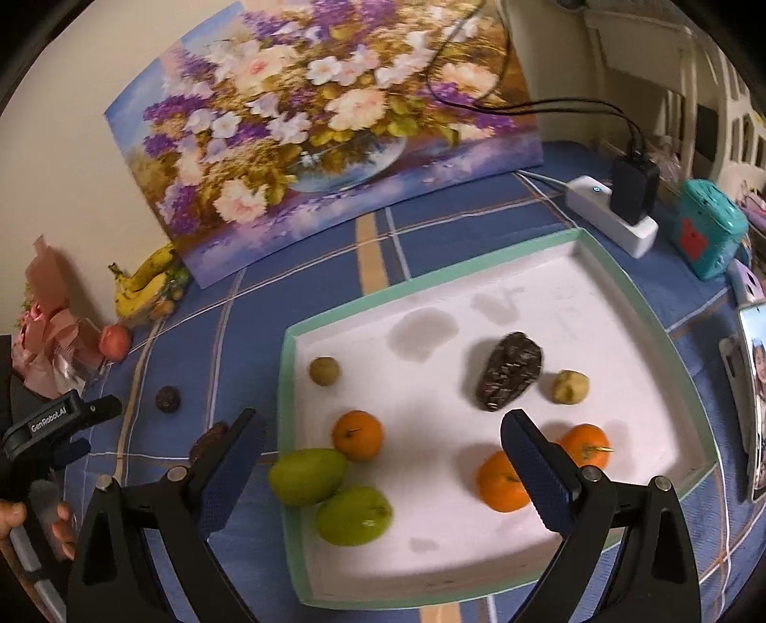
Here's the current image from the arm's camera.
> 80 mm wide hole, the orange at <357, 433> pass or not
Yes
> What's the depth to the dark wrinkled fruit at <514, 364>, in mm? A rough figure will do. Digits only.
172
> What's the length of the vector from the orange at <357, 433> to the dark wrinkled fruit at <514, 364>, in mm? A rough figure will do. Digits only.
111
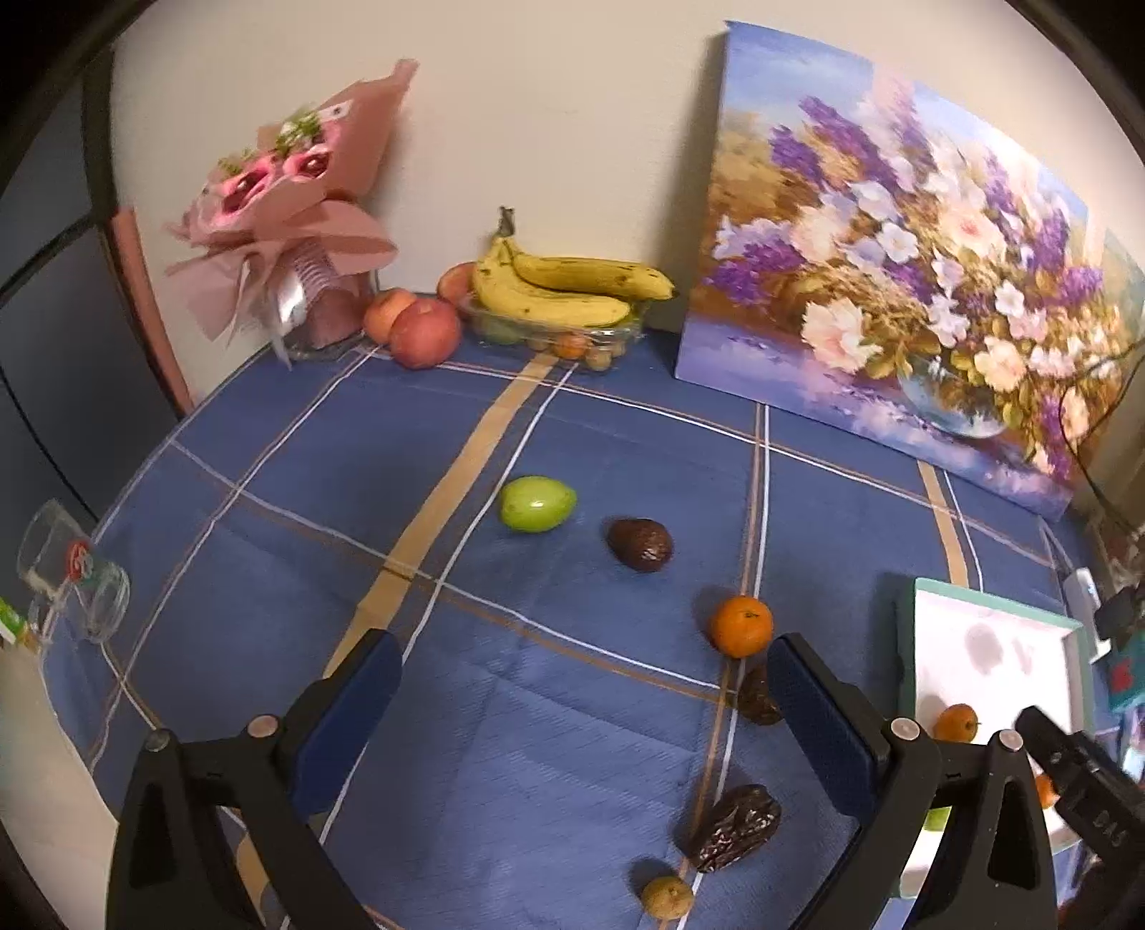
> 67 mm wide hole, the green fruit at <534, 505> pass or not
Yes
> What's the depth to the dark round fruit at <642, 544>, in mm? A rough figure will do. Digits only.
275
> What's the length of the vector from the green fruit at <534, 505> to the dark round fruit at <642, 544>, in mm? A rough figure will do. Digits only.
74
